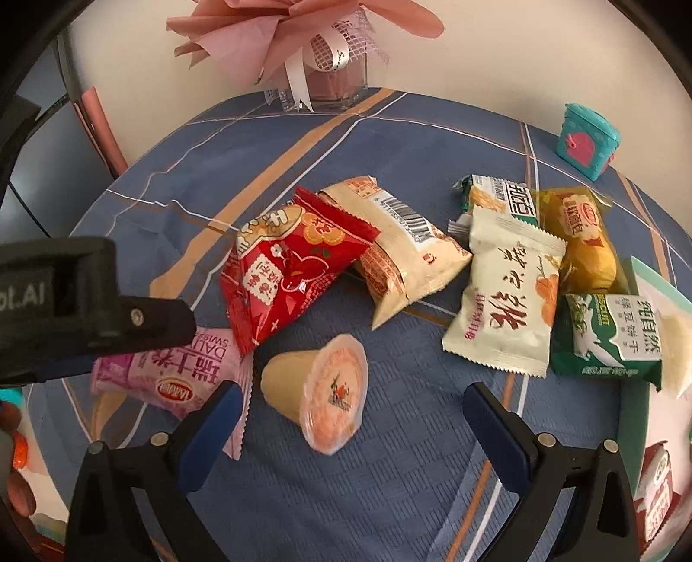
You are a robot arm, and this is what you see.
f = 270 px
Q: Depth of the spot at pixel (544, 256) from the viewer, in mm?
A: 118
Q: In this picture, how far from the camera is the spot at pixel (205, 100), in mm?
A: 441
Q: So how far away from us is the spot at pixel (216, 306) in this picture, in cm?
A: 14.6
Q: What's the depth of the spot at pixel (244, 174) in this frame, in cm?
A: 21.9
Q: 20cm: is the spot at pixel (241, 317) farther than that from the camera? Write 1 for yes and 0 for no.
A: 0
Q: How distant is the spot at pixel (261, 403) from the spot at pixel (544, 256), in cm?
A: 16.8
